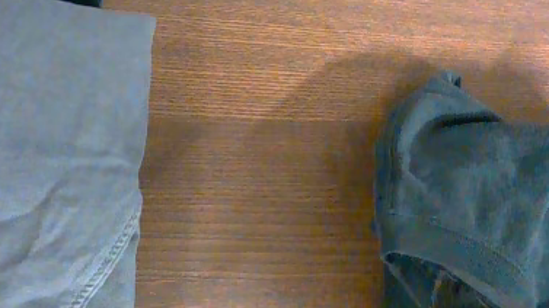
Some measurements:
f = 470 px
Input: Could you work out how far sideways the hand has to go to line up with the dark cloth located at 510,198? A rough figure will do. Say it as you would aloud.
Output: Right seventeen centimetres
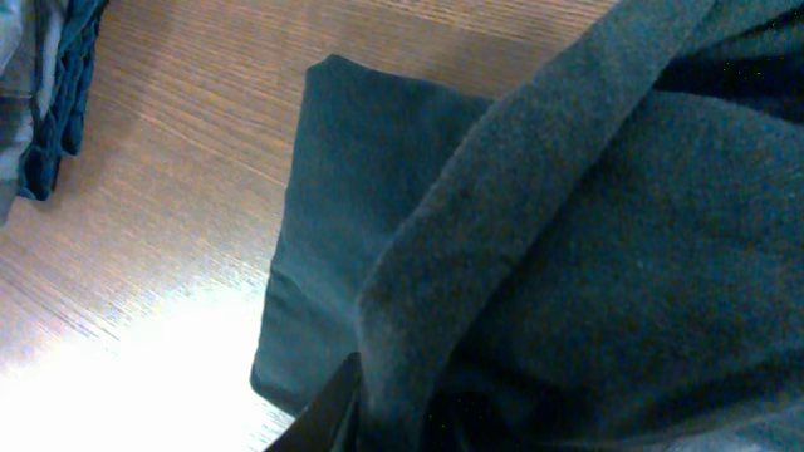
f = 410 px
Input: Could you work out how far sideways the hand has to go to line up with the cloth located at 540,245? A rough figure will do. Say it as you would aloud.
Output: Right five centimetres
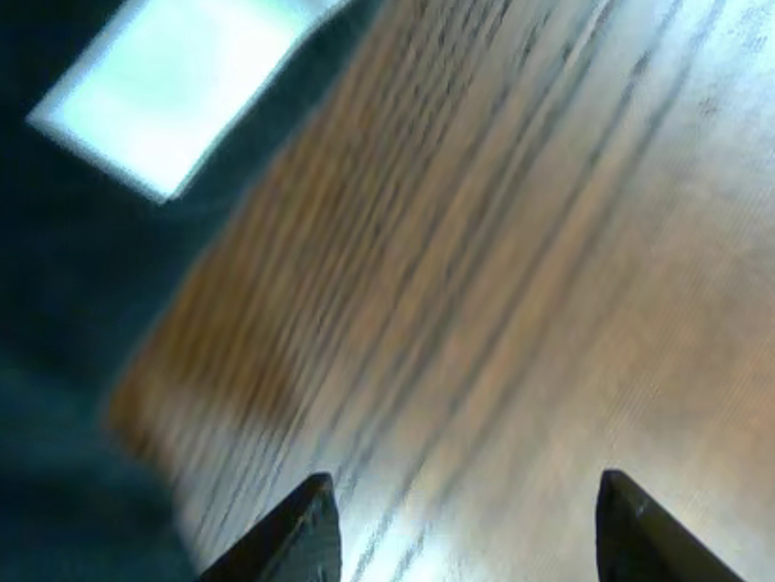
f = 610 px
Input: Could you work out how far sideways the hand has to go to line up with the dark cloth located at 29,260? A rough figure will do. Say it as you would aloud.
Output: Left five centimetres
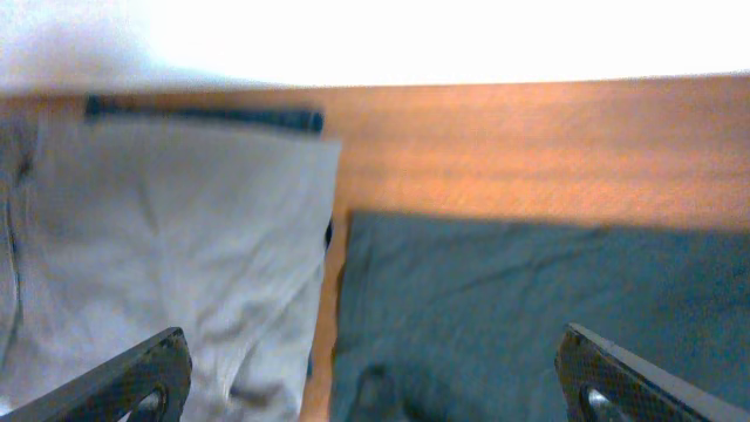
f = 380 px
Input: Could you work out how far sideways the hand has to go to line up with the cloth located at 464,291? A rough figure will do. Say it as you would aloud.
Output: Right eight centimetres
